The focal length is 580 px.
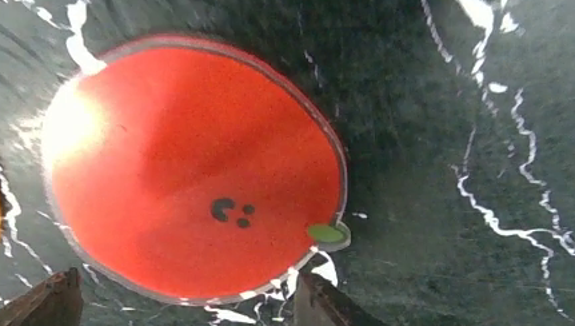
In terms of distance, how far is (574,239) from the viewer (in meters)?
0.152

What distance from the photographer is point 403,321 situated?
176 mm

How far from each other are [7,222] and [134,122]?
0.063 meters

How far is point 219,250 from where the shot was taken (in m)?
0.166

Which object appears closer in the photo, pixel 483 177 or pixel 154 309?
pixel 483 177

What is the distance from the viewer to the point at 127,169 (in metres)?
0.153

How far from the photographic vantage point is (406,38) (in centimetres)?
12.7

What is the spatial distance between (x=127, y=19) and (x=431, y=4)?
0.212ft

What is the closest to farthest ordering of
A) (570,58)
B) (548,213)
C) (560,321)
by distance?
(570,58), (548,213), (560,321)

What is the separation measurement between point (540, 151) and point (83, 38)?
0.108 metres

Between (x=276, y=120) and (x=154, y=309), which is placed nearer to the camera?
(x=276, y=120)

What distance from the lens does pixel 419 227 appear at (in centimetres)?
15.5

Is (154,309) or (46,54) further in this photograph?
(154,309)

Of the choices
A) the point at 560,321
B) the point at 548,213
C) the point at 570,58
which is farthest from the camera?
the point at 560,321

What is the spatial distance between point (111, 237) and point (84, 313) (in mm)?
45

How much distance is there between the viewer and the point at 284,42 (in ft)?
0.426

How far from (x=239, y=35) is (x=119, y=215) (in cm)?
6.6

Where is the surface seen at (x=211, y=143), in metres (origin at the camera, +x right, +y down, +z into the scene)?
(-0.019, -0.005, 0.144)

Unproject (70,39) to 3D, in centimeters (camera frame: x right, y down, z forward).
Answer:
(-5.2, -2.9, 13.4)

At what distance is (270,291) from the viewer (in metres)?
0.176

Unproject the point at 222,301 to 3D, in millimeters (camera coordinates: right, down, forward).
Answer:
(-21, 44, 179)

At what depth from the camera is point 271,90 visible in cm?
13.5

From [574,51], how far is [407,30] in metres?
0.033
